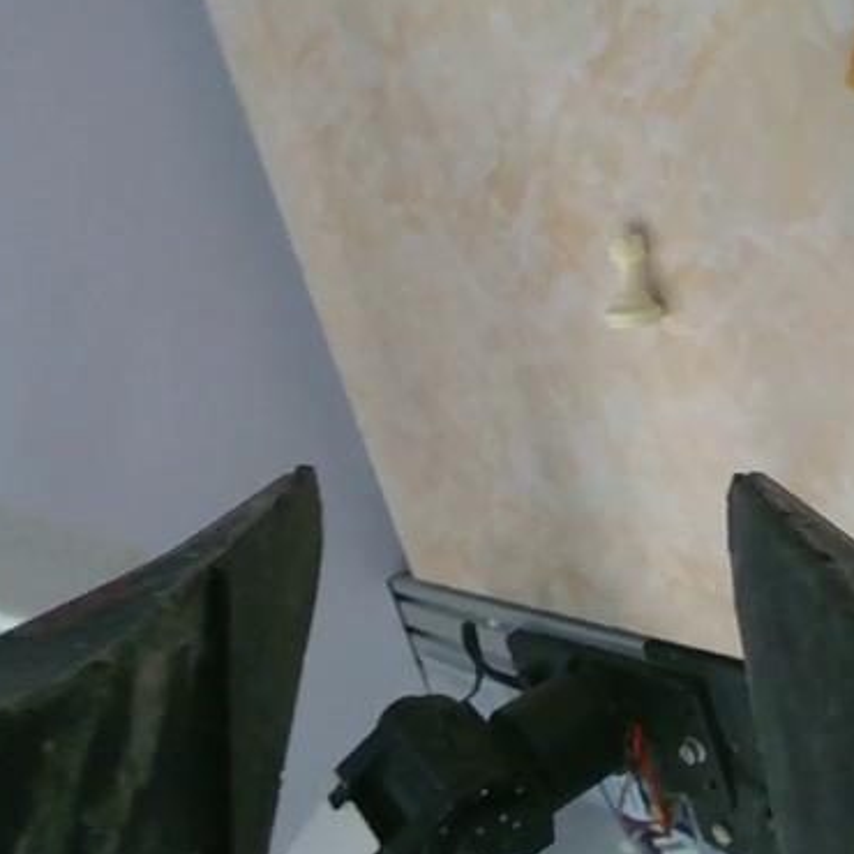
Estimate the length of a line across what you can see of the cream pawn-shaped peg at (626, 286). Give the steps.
Physical size ≈ 3.6 cm
Edges: (615, 240), (637, 325)
Size in pixels = √((637 − 615)² + (325 − 240)²) = 88 px
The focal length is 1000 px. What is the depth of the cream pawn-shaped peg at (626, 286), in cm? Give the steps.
Distance from the camera = focal length × physical size ÷ size in pixels = 1000 × 3.6 ÷ 88 = 40.9 cm
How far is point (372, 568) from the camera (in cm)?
82.8
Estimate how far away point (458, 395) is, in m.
0.613
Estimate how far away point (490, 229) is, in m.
0.517
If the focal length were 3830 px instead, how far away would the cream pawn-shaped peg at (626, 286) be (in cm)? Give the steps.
Distance from the camera = focal length × physical size ÷ size in pixels = 3830 × 3.6 ÷ 88 = 156.7 cm
